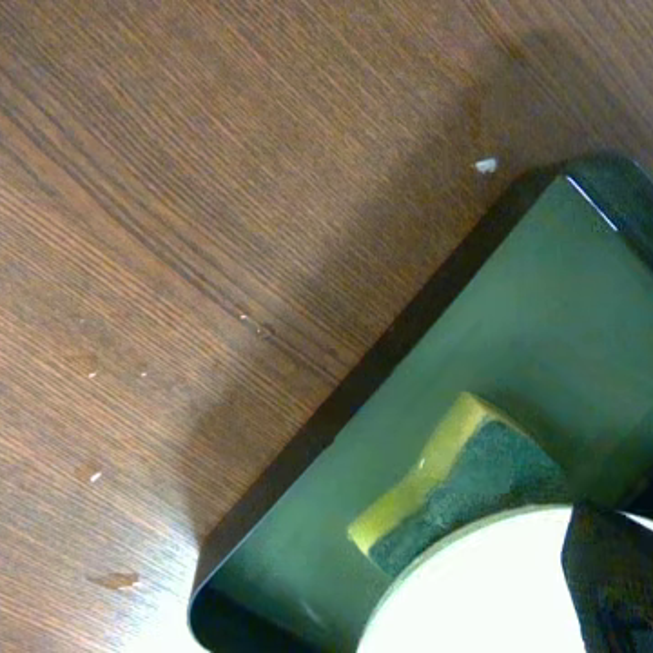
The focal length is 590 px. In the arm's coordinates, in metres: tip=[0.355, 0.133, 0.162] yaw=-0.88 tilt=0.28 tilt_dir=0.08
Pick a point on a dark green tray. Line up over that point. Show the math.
Dark green tray: pixel (550, 345)
Where the gripper would land: (215, 315)
Error right in the image ≈ 0.162 m
Error up in the image ≈ -0.019 m
Image right, in the arm's axes = (cos(yaw), sin(yaw)) = (cos(-0.88), sin(-0.88)) = (0.637, -0.771)
Image up, in the arm's axes = (-sin(yaw), cos(yaw)) = (0.771, 0.637)
Move = error right * image right + error up * image up = 0.162 * (0.637, -0.771) + (-0.019) * (0.771, 0.637) = (0.089, -0.137) m
Target = tip + move = (0.355, 0.133) + (0.089, -0.137) = (0.444, -0.004) m
Length of the move = sqrt(0.089^2 + (-0.137)^2) = 0.163 m
Lined up already (within 0.02 m)? 0.163 >= 0.02, so no
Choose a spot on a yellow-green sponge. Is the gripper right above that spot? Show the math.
Yellow-green sponge: pixel (468, 476)
Where the gripper would land: (215, 315)
Error right in the image ≈ 0.115 m
Error up in the image ≈ -0.076 m
Image right, in the arm's axes = (cos(yaw), sin(yaw)) = (cos(-0.88), sin(-0.88)) = (0.637, -0.771)
Image up, in the arm's axes = (-sin(yaw), cos(yaw)) = (0.771, 0.637)
Move = error right * image right + error up * image up = 0.115 * (0.637, -0.771) + (-0.076) * (0.771, 0.637) = (0.015, -0.137) m
Target = tip + move = (0.355, 0.133) + (0.015, -0.137) = (0.370, -0.004) m
Length of the move = sqrt(0.015^2 + (-0.137)^2) = 0.138 m
Lined up (within 0.02 m)? 0.138 >= 0.02, so no
